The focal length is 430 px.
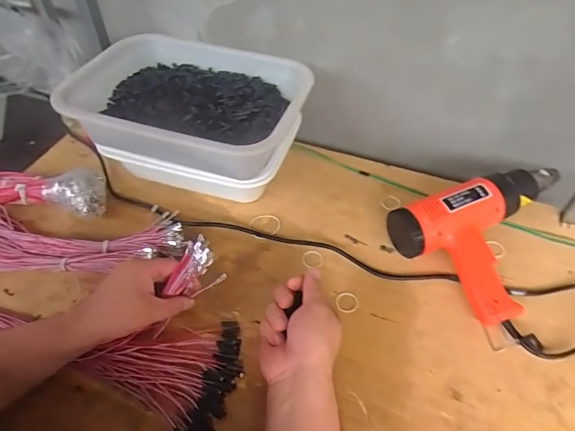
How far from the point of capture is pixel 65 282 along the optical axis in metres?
0.59

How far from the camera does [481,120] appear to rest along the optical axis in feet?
2.22

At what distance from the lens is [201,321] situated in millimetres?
547

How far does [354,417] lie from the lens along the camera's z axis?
0.47 meters

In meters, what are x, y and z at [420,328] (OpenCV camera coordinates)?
(0.166, 0.141, 0.540)

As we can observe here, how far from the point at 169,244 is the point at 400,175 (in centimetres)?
38.1

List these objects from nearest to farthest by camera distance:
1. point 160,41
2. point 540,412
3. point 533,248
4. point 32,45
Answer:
point 540,412
point 533,248
point 160,41
point 32,45

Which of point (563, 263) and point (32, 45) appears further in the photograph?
point (32, 45)

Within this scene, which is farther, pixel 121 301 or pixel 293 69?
pixel 293 69

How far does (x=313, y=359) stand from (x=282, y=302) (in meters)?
0.09

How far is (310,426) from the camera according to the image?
0.39 m

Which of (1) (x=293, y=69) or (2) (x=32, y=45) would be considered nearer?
(1) (x=293, y=69)

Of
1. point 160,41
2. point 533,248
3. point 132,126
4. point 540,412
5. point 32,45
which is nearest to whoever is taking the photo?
point 540,412

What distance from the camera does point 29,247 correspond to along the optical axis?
604mm

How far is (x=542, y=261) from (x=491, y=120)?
228mm

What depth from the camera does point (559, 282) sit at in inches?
23.06

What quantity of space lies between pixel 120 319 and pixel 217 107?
13.30 inches

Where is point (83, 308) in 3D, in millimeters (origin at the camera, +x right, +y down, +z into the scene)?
(-224, 102, 476)

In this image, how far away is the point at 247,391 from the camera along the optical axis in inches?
19.34

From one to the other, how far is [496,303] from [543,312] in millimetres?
79

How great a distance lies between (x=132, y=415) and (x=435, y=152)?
58.9 cm

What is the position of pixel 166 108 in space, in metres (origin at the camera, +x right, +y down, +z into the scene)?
(-0.182, -0.162, 0.653)

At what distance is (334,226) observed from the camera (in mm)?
639
